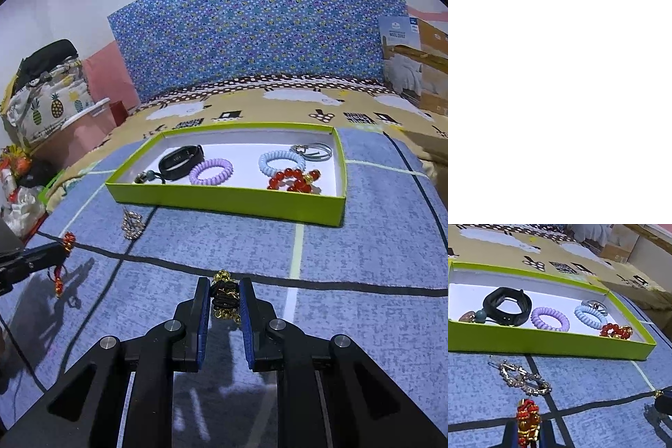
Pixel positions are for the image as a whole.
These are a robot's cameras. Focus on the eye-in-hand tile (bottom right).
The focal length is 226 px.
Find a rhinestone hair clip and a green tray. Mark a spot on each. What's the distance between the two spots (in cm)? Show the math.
Rhinestone hair clip: at (525, 379), depth ~ 20.6 cm
Green tray: at (549, 346), depth ~ 23.0 cm
Gap in the image plane ~ 4.0 cm
Depth gap = 23.0 - 20.6 = 2.4 cm
Straight-line distance = sqrt(gap in the image plane**2 + depth gap**2) = sqrt(4.0**2 + 2.4**2) = 4.7 cm
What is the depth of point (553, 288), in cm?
34.9
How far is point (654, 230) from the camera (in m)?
1.11
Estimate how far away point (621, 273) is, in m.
1.03
